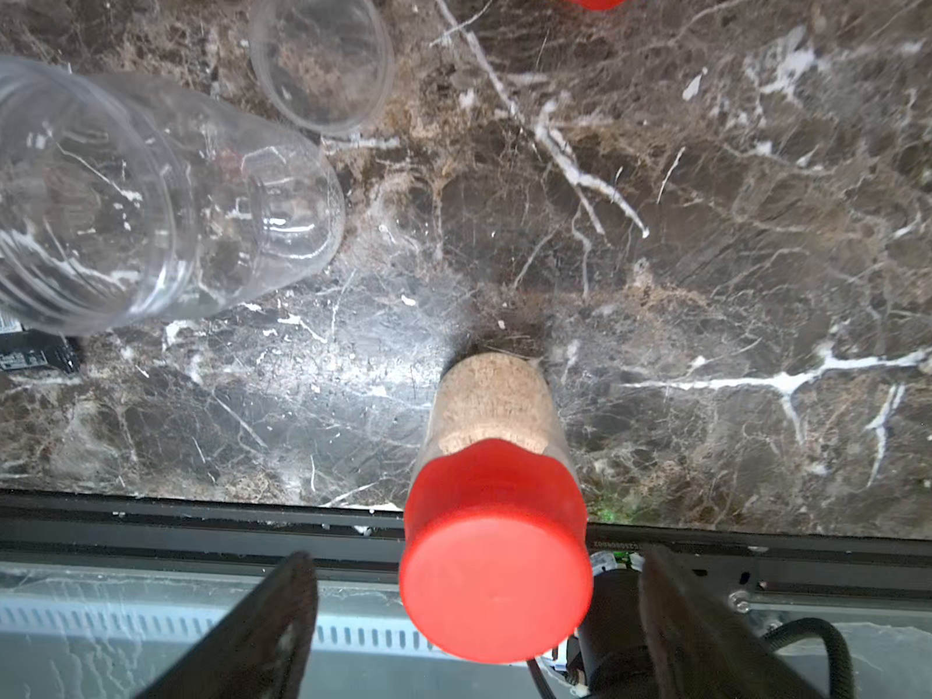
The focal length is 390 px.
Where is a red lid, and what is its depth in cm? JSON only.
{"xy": [497, 574], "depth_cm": 12.4}
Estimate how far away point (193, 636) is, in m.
0.317
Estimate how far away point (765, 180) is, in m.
0.209
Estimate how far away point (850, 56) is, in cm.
19.2
